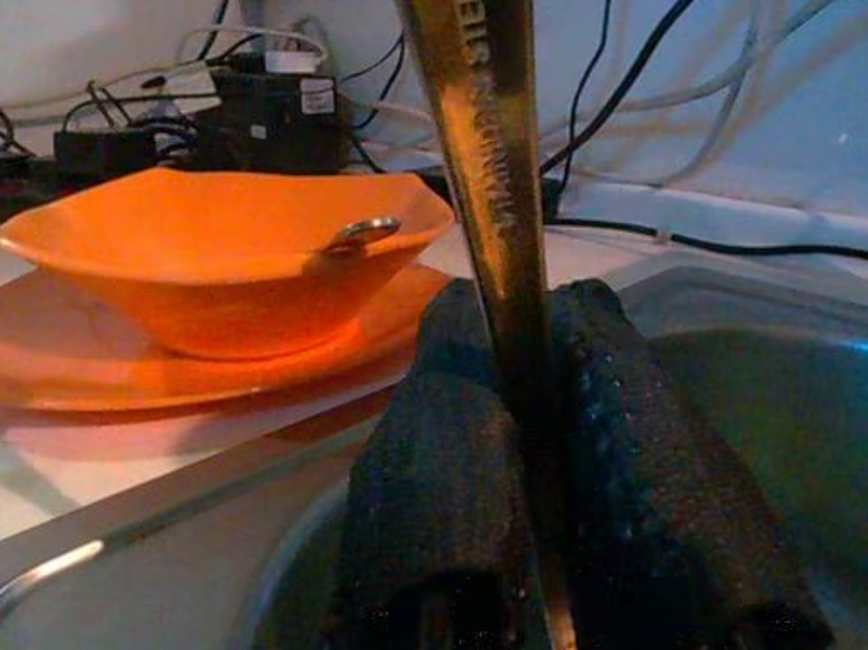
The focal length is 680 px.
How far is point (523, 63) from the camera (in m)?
0.06
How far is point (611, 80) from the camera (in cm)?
51.2
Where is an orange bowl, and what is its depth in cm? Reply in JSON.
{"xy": [169, 244], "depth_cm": 34.6}
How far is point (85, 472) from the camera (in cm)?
20.6
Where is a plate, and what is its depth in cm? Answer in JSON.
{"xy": [36, 344], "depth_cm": 27.3}
